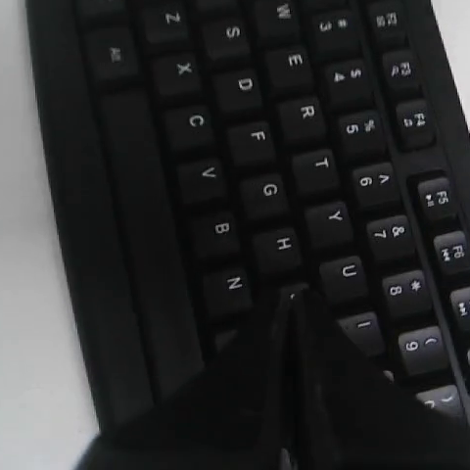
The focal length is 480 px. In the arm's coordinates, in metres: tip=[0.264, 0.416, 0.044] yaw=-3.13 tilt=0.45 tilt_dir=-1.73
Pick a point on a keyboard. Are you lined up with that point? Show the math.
Keyboard: at (247, 149)
Going straight down, the gripper lands at: (277, 329)
Offset right in the image ≈ -0.011 m
Offset up in the image ≈ 0.059 m
Image right, in the arm's axes = (cos(yaw), sin(yaw)) = (cos(-3.13), sin(-3.13)) = (-1.000, -0.012)
Image up, in the arm's axes = (-sin(yaw), cos(yaw)) = (0.012, -1.000)
Move = offset right × image right + offset up × image up = -0.011 × (-1.000, -0.012) + 0.059 × (0.012, -1.000) = (0.012, -0.059) m
Target = tip + move = (0.264, 0.416) + (0.012, -0.059) = (0.276, 0.357) m
Distance to move = √(0.012² + (-0.059)²) = 0.060 m
Lined up (within 0.02 m)? 0.060 ≥ 0.02, so no
